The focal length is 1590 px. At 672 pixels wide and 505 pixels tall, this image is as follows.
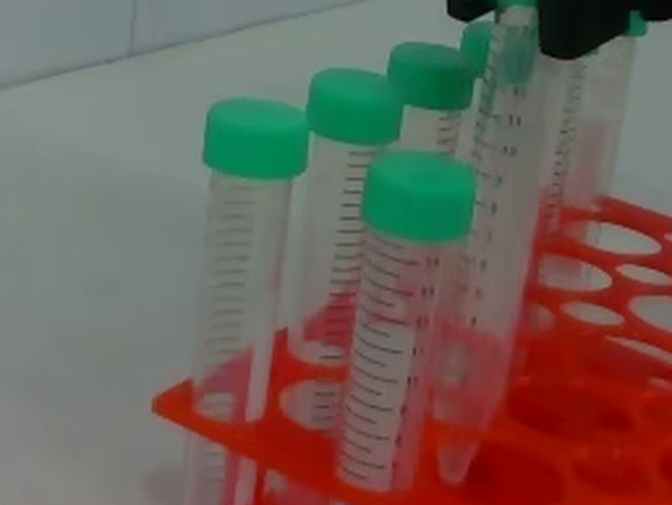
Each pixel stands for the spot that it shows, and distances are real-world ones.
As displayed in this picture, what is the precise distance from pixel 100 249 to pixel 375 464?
233mm

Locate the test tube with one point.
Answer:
(503, 208)

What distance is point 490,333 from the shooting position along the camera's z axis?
35.1cm

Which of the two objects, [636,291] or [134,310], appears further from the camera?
[134,310]

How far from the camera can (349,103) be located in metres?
0.339

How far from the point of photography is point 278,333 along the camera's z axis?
37.1cm

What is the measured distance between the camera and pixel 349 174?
34.6 centimetres

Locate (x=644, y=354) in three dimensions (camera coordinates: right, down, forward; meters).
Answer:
(0.076, 0.025, 0.401)

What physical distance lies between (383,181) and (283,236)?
0.120ft

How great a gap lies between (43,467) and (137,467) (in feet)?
0.079

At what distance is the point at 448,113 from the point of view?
0.373 meters

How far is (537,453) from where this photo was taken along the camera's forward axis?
0.343 meters

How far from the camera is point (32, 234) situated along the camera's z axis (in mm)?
537

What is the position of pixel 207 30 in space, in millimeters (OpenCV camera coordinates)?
(-62, -109, 770)

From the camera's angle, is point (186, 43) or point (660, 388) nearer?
point (660, 388)

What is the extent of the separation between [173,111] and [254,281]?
35.5cm

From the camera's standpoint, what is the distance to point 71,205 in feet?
1.846

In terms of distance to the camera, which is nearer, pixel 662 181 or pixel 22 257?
pixel 22 257
